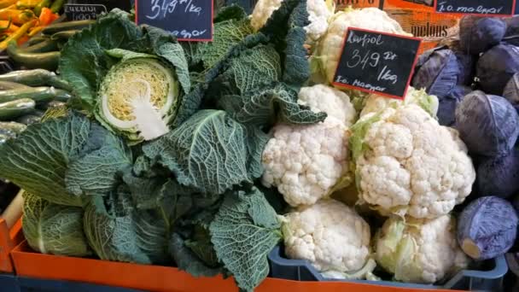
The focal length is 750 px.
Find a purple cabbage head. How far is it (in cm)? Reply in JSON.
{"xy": [487, 228], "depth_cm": 108.2}
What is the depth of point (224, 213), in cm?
112.0
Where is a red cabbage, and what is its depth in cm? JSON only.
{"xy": [437, 72], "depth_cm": 123.8}
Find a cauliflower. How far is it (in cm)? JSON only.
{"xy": [410, 163], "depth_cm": 111.6}
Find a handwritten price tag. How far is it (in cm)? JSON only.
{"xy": [376, 62], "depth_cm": 120.1}
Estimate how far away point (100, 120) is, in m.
1.164
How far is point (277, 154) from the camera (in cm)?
116.5
